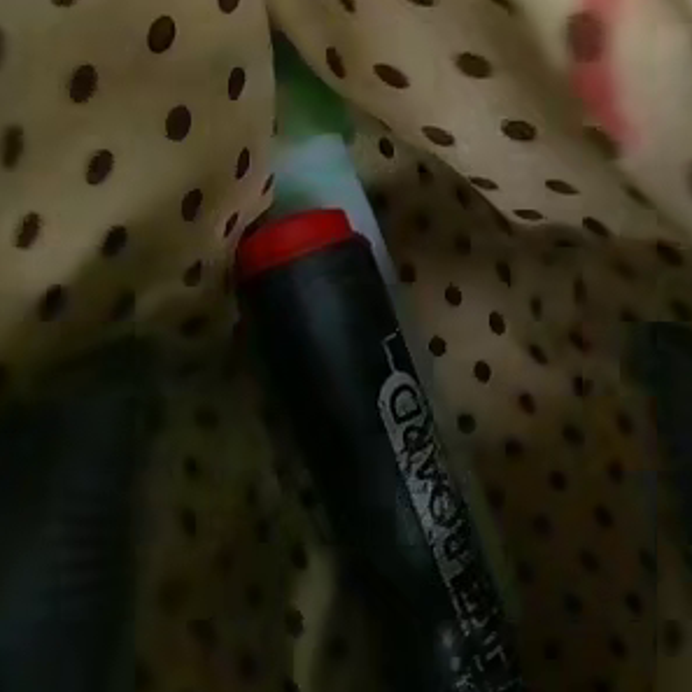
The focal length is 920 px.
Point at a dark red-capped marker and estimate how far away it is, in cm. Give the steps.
Position in the image: (315, 297)
Opposite edges: (343, 562), (468, 516)
Span in pixels = sqrt((468 - 343)^2 + (562 - 516)^2) = 133 px
Actual span ≈ 1.7 cm
Depth = focal length * actual span / span in pixels = 920 * 1.7 / 133 = 11.8 cm
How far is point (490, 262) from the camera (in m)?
0.131
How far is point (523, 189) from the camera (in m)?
0.113
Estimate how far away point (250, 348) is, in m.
0.124
